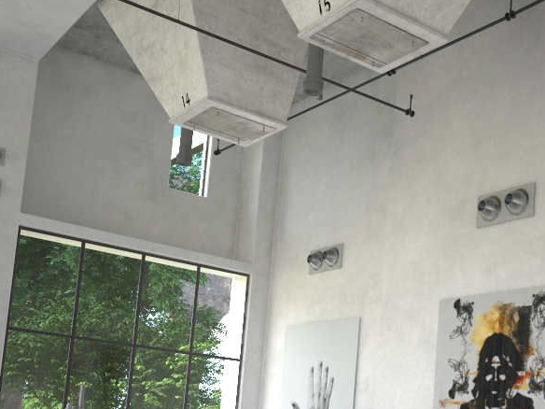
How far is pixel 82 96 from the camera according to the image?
16.4 meters

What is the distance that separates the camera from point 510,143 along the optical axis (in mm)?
11390

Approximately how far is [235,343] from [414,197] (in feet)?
81.3

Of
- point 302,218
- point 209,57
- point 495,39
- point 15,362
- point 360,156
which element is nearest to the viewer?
point 209,57

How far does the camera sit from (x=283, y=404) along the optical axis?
606 inches

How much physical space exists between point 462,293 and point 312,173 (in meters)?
5.65

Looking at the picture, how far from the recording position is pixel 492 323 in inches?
425

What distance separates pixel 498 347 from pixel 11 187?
8612 millimetres

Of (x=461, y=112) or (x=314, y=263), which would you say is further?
(x=314, y=263)

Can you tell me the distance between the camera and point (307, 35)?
9168 millimetres

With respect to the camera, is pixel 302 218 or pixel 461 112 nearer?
pixel 461 112

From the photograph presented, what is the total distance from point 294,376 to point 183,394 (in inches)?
779

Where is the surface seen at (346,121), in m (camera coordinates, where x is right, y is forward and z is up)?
(1.40, 15.81, 1.52)

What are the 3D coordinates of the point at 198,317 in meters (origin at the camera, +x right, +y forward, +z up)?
(-3.52, 38.98, -5.35)

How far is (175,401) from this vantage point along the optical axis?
1339 inches

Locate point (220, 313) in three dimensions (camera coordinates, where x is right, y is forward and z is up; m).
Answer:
(-2.51, 39.58, -5.21)

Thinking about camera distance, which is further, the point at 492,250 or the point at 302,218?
the point at 302,218

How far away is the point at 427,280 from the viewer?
39.8 ft

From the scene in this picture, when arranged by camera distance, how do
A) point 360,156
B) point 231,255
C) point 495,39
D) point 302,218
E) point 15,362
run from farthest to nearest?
point 15,362, point 231,255, point 302,218, point 360,156, point 495,39

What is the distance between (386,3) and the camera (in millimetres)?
8499

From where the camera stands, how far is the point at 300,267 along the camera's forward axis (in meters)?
16.1

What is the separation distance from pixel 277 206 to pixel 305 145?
1.41m

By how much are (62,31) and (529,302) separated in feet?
28.0
